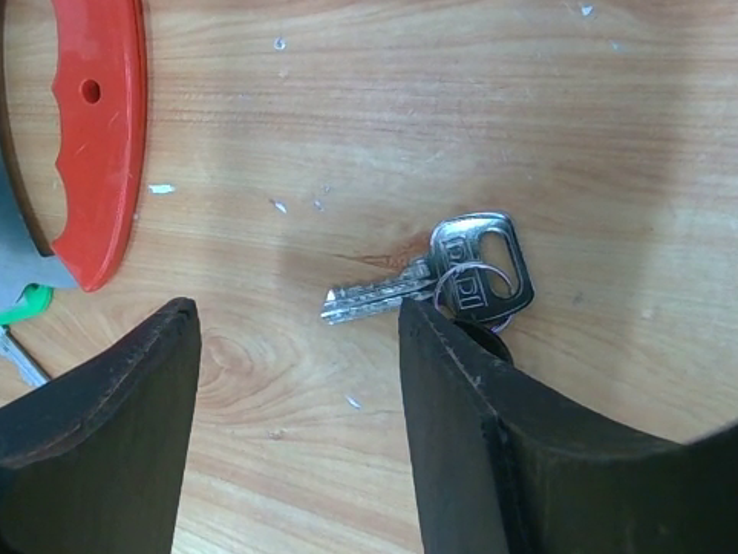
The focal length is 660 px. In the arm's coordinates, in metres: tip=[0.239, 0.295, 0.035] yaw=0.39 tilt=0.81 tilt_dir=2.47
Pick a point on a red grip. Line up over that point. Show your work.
Red grip: at (101, 77)
Spot straight below the gripper: (317, 290)
Offset right in the picture ≈ -0.061 m
Offset up in the picture ≈ 0.054 m
Picture right, in the arm's axes = (cos(yaw), sin(yaw)) = (cos(0.39), sin(0.39)) = (0.925, 0.380)
Picture up, in the arm's axes = (-sin(yaw), cos(yaw)) = (-0.380, 0.925)
Move = offset right · picture right + offset up · picture up = -0.061 · (0.925, 0.380) + 0.054 · (-0.380, 0.925) = (-0.077, 0.027) m
Goal = tip + move = (0.239, 0.295) + (-0.077, 0.027) = (0.162, 0.322) m
Distance to move = √((-0.077)² + 0.027²) = 0.082 m
Lined up before the move (within 0.02 m)? 0.082 ≥ 0.02, so no
